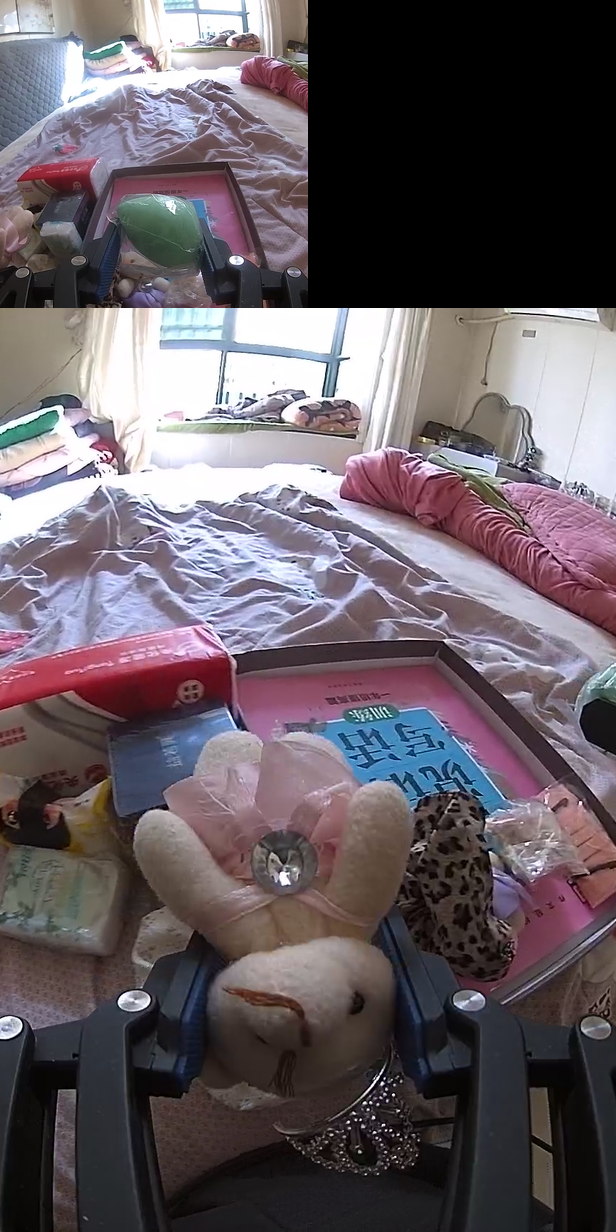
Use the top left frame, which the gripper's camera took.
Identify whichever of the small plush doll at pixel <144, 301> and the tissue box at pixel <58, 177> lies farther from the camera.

tissue box

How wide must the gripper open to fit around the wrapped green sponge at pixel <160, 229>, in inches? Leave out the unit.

1.7

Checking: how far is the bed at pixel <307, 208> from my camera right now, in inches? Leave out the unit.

10.4

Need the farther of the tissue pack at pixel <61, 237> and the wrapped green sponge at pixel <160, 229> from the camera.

tissue pack

